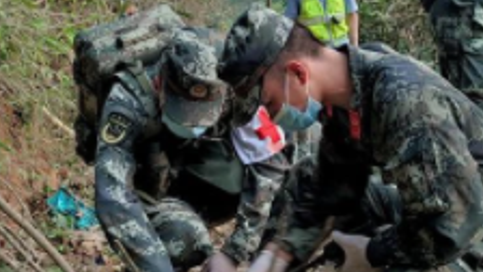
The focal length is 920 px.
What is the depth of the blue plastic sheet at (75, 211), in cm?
454.7
